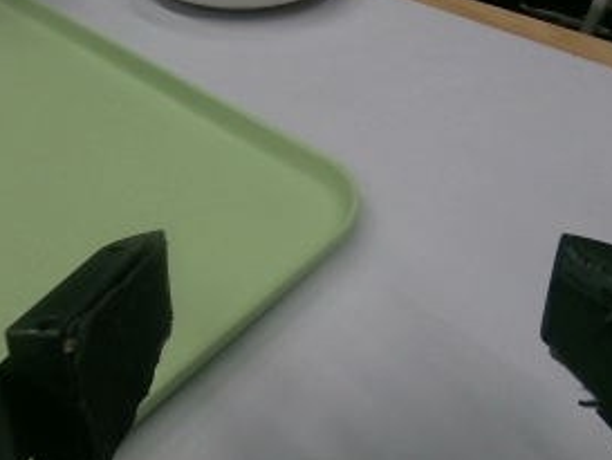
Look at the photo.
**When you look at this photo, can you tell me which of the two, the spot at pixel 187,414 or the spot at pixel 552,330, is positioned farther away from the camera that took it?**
the spot at pixel 187,414

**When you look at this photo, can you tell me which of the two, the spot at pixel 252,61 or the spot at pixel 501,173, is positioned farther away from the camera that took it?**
the spot at pixel 252,61

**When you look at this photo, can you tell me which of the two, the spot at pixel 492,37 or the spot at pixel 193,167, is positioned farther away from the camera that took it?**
the spot at pixel 492,37

